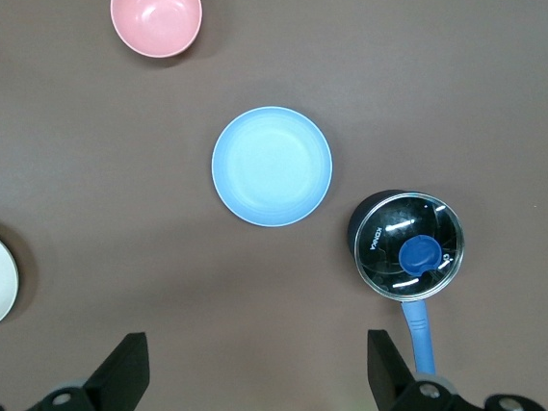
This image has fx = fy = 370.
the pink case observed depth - no pink case in view
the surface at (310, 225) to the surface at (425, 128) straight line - 25.7 cm
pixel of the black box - not found
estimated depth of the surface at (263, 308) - 67.3 cm
